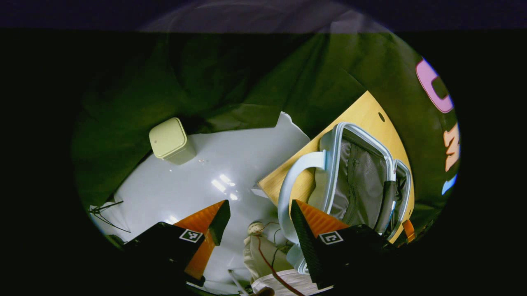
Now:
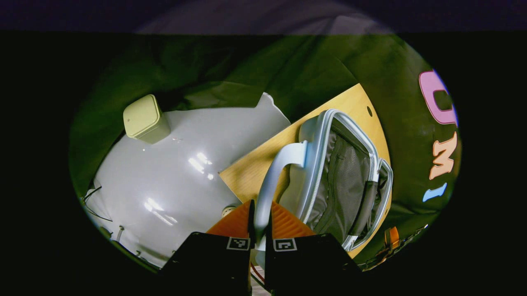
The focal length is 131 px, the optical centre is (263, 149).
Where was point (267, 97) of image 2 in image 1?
[285, 116]
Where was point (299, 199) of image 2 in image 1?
[323, 198]
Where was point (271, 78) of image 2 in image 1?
[286, 97]
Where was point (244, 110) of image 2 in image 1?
[264, 130]
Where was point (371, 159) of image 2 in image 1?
[387, 161]
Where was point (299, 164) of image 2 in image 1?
[321, 168]
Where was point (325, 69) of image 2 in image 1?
[334, 82]
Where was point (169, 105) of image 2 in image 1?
[193, 128]
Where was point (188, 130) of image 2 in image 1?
[213, 152]
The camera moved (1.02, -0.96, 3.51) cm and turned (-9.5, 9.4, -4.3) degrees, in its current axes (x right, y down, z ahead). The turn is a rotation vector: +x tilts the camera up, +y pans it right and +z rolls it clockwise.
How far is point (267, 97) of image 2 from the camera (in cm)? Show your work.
Same point in image 1: (285, 116)
Lens distortion: too large to triangulate
Estimated depth ≈ 104.6 cm
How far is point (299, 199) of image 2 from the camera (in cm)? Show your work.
Same point in image 1: (323, 198)
Lens distortion: too large to triangulate
Estimated depth ≈ 12.7 cm
